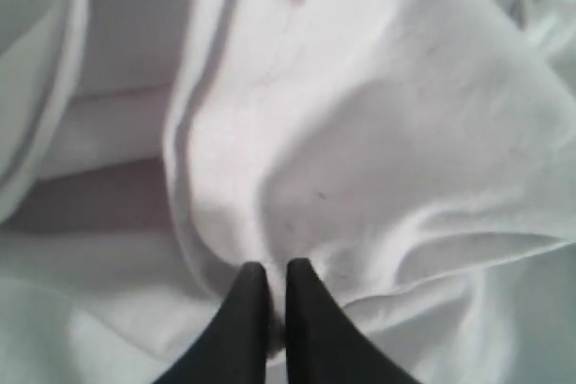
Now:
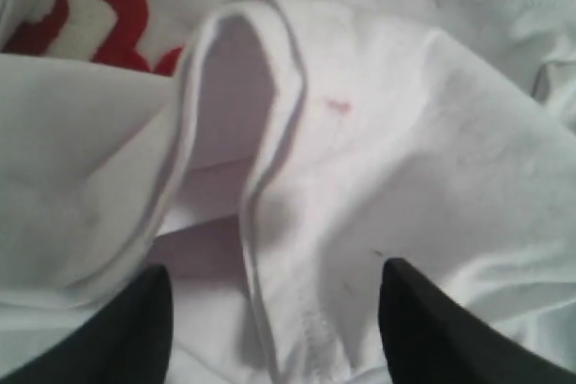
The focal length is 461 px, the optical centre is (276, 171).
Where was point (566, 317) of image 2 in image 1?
[522, 281]
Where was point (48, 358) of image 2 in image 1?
on the gripper
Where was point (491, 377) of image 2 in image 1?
on the gripper
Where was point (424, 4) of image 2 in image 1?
out of view
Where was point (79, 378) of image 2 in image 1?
on the gripper
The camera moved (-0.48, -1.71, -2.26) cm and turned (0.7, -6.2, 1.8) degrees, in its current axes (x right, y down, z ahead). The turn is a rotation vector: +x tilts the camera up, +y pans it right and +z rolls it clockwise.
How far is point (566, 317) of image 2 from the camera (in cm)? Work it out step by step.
Same point in image 1: (522, 281)
Lens distortion: small
Without the rotation = (522, 281) rotated by (-0.7, 6.2, -1.8) degrees = (595, 286)
Disparity in y = 286 − 317 = -31 px
Pixels from centre = 286 − 171 = 115 px
Depth = (focal length × move down − pixels from centre × move ahead) / disparity = (461 × (-1.71) − 115 × (-2.26)) / (-31) = (-788.31 − (-259.9)) / (-31) = -528.41 / (-31) = 17.0 cm
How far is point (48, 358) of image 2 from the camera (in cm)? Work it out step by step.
Same point in image 1: it moves with the camera, so can't triangulate
Depth by eye ≈ 7.6 cm
